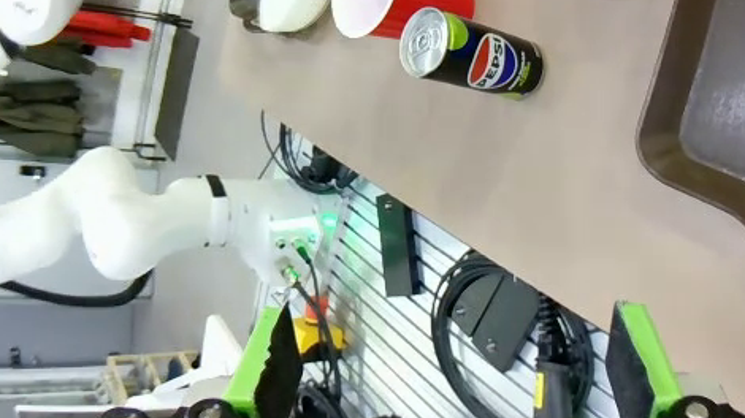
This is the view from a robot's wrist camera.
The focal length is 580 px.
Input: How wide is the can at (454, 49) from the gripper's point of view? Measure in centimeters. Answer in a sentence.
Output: A gripper closing on the can at (454, 49) needs an opening of about 4.7 centimeters.
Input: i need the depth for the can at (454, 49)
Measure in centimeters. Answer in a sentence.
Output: The distance from the camera to the can at (454, 49) comes out to 39.4 centimeters.
